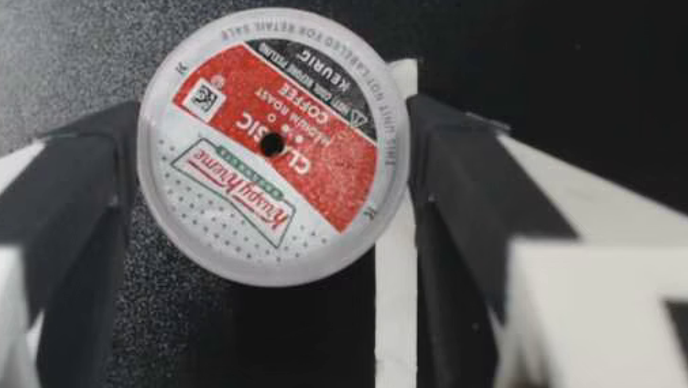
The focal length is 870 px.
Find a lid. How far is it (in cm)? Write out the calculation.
Position in the image: (306, 89)
Edge pixels: (273, 8), (273, 285)
Size in pixels = 285 - 8 = 277 px
Real size ≈ 3.9 cm
Depth = focal length × real size / size in pixels = 870 × 3.9 / 277 = 12.2 cm
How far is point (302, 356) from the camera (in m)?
0.190
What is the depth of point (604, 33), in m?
0.191
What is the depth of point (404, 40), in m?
0.192
